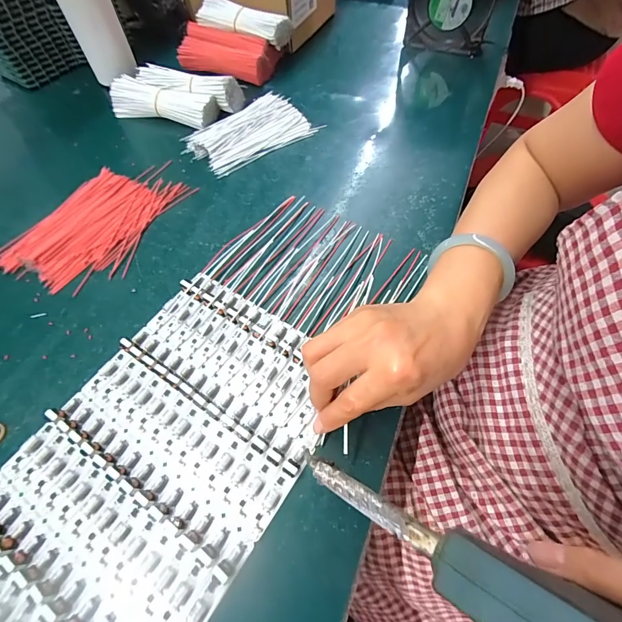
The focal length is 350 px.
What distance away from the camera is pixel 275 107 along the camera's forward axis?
1.626 feet

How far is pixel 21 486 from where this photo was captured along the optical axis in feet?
0.862

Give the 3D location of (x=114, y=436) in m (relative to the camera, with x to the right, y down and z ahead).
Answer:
(-0.156, 0.100, 0.278)

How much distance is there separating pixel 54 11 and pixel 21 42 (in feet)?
0.238

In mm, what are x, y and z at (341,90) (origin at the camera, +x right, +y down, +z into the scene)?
(46, -333, 527)

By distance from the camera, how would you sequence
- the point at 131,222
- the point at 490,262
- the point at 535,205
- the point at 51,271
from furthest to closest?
the point at 131,222 > the point at 51,271 > the point at 535,205 > the point at 490,262

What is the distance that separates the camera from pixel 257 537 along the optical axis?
240 millimetres

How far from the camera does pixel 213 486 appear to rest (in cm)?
25.8

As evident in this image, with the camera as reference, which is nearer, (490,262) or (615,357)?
(615,357)

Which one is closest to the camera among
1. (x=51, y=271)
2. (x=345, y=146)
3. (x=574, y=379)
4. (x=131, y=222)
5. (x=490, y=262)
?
(x=574, y=379)

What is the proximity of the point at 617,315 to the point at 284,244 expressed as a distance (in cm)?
28.5

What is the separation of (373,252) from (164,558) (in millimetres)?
309

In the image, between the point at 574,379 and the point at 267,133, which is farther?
the point at 267,133

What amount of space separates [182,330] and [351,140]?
1.073 feet

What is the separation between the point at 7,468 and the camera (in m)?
0.268

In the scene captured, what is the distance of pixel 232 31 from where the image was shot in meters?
0.555

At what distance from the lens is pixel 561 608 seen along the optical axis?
129 mm

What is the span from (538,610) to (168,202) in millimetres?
458

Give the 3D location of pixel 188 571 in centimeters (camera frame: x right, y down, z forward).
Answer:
(-8.1, 17.3, 23.1)

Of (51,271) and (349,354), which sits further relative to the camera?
(51,271)

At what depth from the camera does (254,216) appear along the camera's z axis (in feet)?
1.323

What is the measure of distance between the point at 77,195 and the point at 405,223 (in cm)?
39.3

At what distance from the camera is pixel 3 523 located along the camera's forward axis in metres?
0.248
